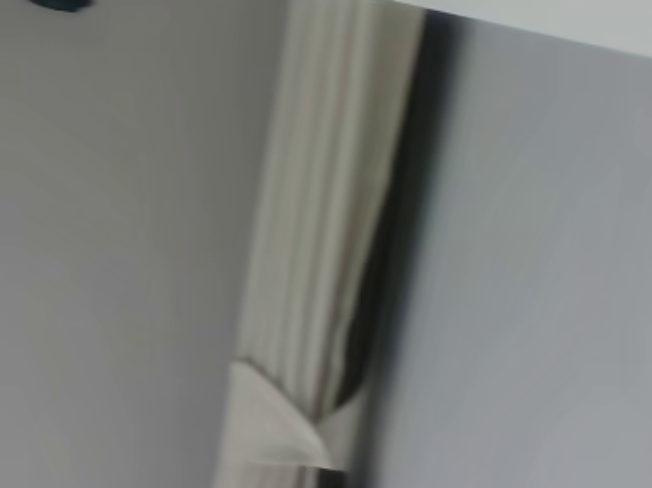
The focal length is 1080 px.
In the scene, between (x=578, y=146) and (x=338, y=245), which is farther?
(x=338, y=245)

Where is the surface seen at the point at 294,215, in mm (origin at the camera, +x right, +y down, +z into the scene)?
(-37, -33, 1253)

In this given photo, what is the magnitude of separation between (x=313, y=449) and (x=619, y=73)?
0.612 metres

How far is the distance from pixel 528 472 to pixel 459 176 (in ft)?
1.104

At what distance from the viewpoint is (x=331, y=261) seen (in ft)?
3.949

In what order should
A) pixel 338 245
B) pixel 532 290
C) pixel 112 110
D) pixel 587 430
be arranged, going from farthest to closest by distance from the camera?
pixel 112 110 > pixel 338 245 > pixel 532 290 > pixel 587 430

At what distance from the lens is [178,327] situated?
55.53 inches

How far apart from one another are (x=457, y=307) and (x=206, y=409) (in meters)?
0.502

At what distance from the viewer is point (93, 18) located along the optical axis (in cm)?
137.3

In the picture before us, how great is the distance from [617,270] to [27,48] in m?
0.884

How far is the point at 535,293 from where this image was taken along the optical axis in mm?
871

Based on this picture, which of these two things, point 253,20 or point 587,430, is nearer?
point 587,430

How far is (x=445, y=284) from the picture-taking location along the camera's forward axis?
1.072 m

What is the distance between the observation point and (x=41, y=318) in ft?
4.565

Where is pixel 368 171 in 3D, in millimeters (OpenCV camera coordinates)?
(47, -80, 1189)

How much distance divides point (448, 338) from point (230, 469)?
0.377 m

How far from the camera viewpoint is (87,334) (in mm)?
1399

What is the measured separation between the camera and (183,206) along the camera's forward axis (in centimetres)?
140.0

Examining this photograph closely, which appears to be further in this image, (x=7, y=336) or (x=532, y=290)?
(x=7, y=336)

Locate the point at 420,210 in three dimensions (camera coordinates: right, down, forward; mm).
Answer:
(102, -37, 1175)

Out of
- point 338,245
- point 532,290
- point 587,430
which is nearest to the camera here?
point 587,430

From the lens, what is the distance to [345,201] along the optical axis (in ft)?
3.902

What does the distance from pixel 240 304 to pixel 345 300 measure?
24.6 centimetres
